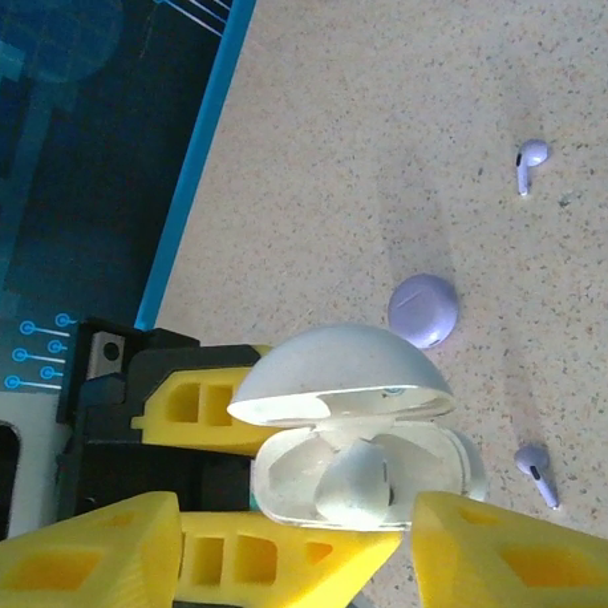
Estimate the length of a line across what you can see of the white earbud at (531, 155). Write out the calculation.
Actual size ≈ 2.6 cm
Opposite edges: (518, 180), (540, 140)
Size in pixels = sqrt((540 - 518)^2 + (180 - 140)^2) = 46 px
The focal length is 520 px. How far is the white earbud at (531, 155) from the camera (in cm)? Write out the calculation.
Depth = focal length * actual size / size in pixels = 520 * 2.6 / 46 = 29.4 cm
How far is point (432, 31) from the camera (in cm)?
40.6
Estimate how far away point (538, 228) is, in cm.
31.0
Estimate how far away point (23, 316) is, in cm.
65.3
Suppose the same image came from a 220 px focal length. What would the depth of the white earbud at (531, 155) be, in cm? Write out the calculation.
Depth = focal length * actual size / size in pixels = 220 * 2.6 / 46 = 12.4 cm
